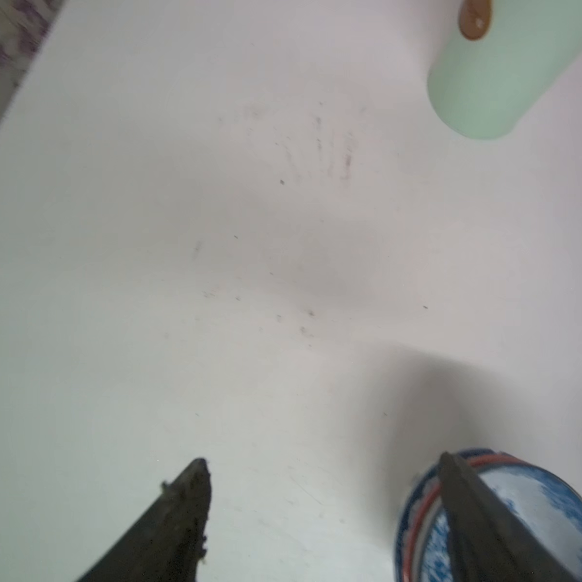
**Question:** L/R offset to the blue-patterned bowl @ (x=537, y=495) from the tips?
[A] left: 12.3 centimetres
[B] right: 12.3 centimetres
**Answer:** B

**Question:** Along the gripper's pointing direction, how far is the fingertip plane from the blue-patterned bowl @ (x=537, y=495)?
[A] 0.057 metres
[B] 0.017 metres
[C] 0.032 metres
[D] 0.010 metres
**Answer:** A

